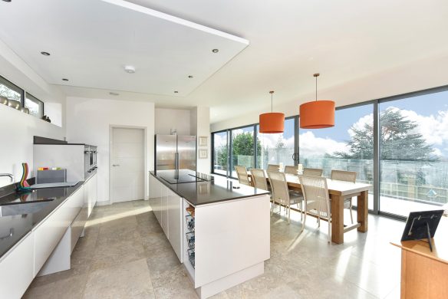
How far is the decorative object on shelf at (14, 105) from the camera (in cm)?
232.0
